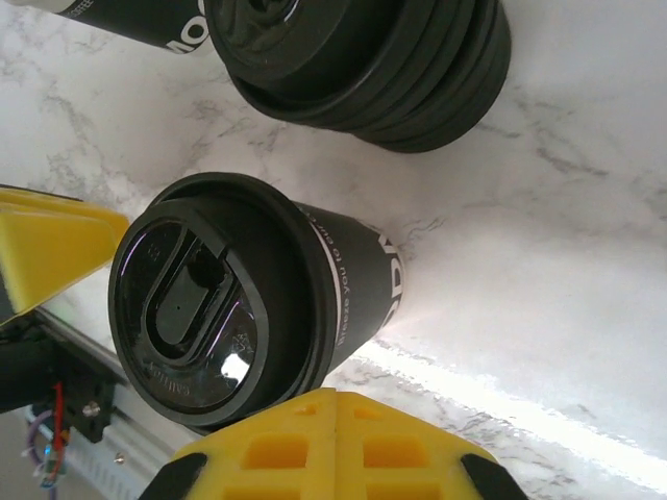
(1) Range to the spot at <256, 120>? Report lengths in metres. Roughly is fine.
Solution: 0.27 metres.
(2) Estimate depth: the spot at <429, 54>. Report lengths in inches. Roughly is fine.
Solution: 5 inches.
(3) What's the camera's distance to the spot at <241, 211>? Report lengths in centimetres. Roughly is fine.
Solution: 12 centimetres.
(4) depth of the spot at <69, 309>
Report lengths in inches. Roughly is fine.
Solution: 15 inches.
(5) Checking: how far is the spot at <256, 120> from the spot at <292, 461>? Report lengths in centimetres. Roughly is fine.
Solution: 23 centimetres.
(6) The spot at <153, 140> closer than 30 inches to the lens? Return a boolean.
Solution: True
